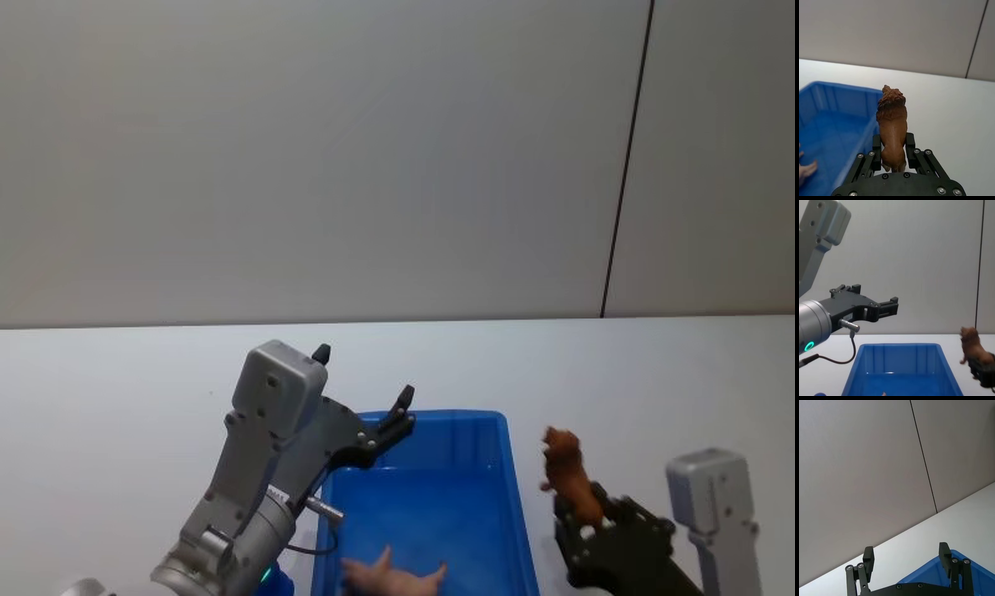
i need the depth for the spot at (863, 113)
In centimeters, please. 34.1 cm
What's the depth of the spot at (967, 80) in this frame in centimeters? 50.6 cm
20 cm — is the spot at (871, 94) closer than that to the camera? no
Estimate the distance that separates the spot at (988, 164) and the spot at (863, 113). In centimeters, please. 24.5 cm
